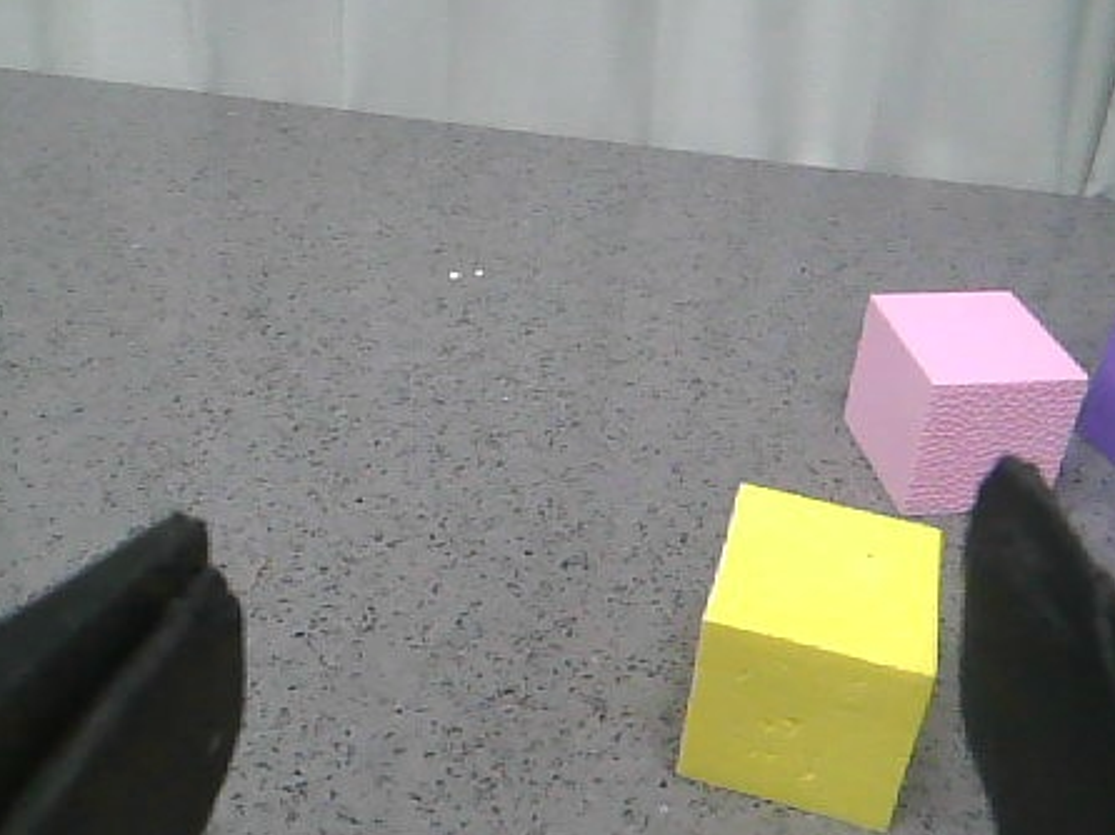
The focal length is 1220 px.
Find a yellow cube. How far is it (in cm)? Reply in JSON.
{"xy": [818, 628], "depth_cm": 31.7}
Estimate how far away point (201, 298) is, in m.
0.543
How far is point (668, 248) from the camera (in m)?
0.621
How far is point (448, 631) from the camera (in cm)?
38.9
